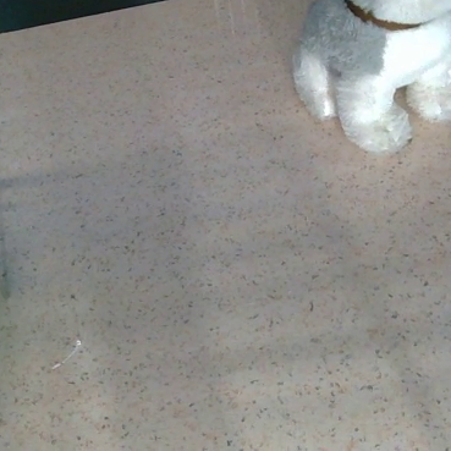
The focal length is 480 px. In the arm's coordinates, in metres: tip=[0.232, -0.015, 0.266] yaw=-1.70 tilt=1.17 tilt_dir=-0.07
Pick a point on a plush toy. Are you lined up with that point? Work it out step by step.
Plush toy: pixel (403, 11)
Where the gripper would land if it went straight down: below the image
Offset right in the image ≈ 0.120 m
Offset up in the image ≈ 0.265 m
Image right, in the arm's axes = (cos(yaw), sin(yaw)) = (cos(-1.70), sin(-1.70)) = (-0.129, -0.992)
Image up, in the arm's axes = (-sin(yaw), cos(yaw)) = (0.992, -0.129)
Move = offset right * image right + offset up * image up = 0.120 * (-0.129, -0.992) + 0.265 * (0.992, -0.129) = (0.247, -0.153) m
New position = tip + move = (0.232, -0.015) + (0.247, -0.153) = (0.479, -0.168) m
Distance to move = sqrt(0.247^2 + (-0.153)^2) = 0.291 m
Lined up (within 0.02 m)? 0.291 >= 0.02, so no
